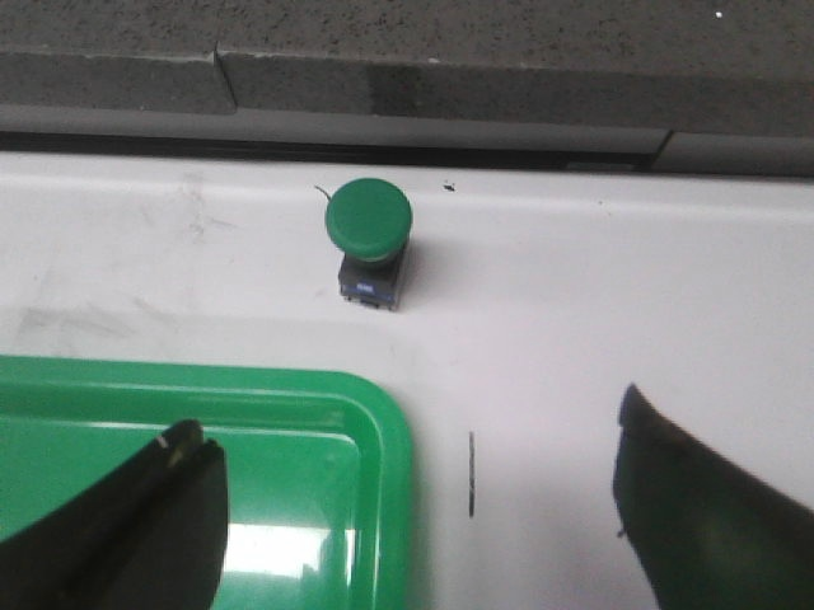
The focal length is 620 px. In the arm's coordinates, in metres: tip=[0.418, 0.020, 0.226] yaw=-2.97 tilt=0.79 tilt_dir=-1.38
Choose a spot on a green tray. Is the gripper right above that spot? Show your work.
Green tray: pixel (314, 444)
Going straight down, the gripper lands at: (426, 532)
Error right in the picture ≈ -0.053 m
Error up in the picture ≈ 0.041 m
Picture right, in the arm's axes = (cos(yaw), sin(yaw)) = (cos(-2.97), sin(-2.97)) = (-0.985, -0.171)
Picture up, in the arm's axes = (-sin(yaw), cos(yaw)) = (0.171, -0.985)
Move = error right · picture right + error up · picture up = -0.053 · (-0.985, -0.171) + 0.041 · (0.171, -0.985) = (0.059, -0.031) m
Target = tip + move = (0.418, 0.020) + (0.059, -0.031) = (0.477, -0.011) m
Distance to move = √(0.059² + (-0.031)²) = 0.067 m
Lined up (within 0.02 m)? 0.067 ≥ 0.02, so no
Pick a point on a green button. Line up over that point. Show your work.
Green button: pixel (369, 216)
Going straight down, the gripper lands at: (426, 532)
Error right in the picture ≈ -0.020 m
Error up in the picture ≈ 0.122 m
Picture right, in the arm's axes = (cos(yaw), sin(yaw)) = (cos(-2.97), sin(-2.97)) = (-0.985, -0.171)
Picture up, in the arm's axes = (-sin(yaw), cos(yaw)) = (0.171, -0.985)
Move = error right · picture right + error up · picture up = -0.020 · (-0.985, -0.171) + 0.122 · (0.171, -0.985) = (0.041, -0.117) m
Target = tip + move = (0.418, 0.020) + (0.041, -0.117) = (0.459, -0.097) m
Distance to move = √(0.041² + (-0.117)²) = 0.124 m
Lined up before moving (within 0.02 m)? 0.124 ≥ 0.02, so no
